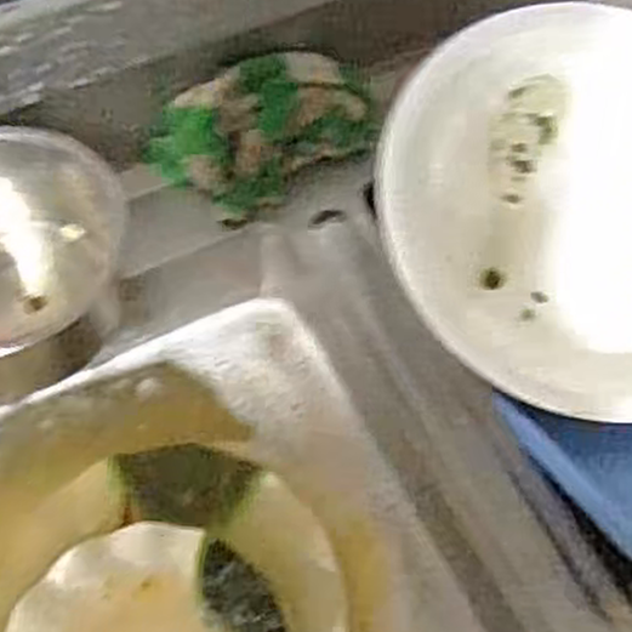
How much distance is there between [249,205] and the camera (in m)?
0.576

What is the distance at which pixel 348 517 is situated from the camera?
587 millimetres

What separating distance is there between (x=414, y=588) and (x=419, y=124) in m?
0.271

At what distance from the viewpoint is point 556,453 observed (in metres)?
0.494

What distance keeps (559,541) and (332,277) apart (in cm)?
20.2

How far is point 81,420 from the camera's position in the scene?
2.022 ft

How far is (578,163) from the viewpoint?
61.9 centimetres

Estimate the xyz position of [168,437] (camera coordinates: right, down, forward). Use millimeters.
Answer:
(-95, 78, 617)

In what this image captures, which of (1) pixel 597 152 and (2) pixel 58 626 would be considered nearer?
(2) pixel 58 626

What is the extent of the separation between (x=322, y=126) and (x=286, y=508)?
23.6cm

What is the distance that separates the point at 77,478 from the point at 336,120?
10.91 inches

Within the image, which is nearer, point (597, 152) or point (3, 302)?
point (3, 302)

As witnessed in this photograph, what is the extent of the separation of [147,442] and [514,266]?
0.259 meters

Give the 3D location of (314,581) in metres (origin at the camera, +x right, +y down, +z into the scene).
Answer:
(-0.001, 0.155, 0.568)

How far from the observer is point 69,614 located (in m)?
0.554

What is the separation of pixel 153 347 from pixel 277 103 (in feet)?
0.594

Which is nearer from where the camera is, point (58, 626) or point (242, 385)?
point (58, 626)

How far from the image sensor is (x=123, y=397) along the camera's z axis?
622mm

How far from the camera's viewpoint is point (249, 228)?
57.7 centimetres

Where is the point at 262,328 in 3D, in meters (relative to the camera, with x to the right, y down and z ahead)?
(-0.036, 0.008, 0.638)

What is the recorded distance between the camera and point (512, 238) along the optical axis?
0.607m
